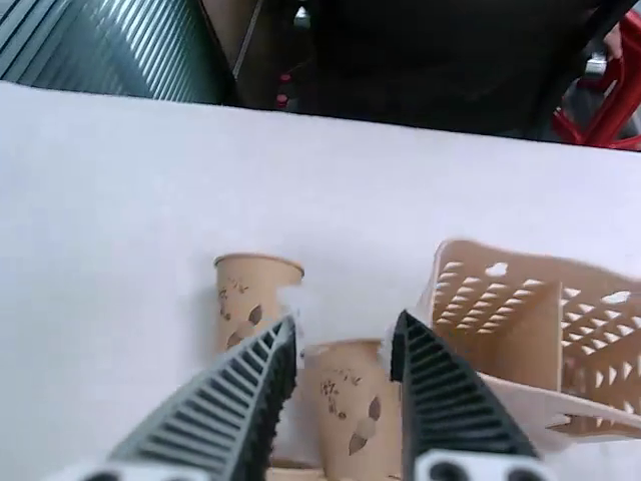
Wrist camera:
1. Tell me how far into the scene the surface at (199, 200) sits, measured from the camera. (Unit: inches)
About 17 in
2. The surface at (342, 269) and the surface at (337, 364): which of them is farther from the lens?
The surface at (342, 269)
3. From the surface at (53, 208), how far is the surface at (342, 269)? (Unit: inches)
About 11 in
